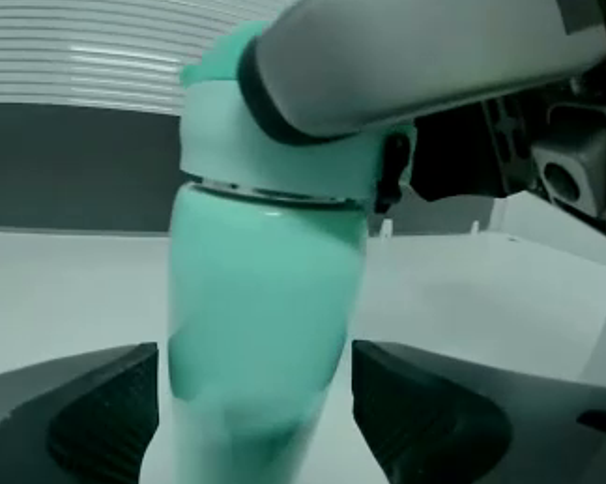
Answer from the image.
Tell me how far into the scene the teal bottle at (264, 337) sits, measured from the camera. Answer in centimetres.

It's 9 cm away.

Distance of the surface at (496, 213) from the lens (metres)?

Approximately 1.19 m.

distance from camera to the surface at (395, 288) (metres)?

It's 0.51 m away.

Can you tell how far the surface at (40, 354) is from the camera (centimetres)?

It's about 20 cm away.

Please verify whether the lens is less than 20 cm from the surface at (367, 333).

nope

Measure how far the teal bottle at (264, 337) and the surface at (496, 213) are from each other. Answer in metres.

Somewhere around 1.43 m.

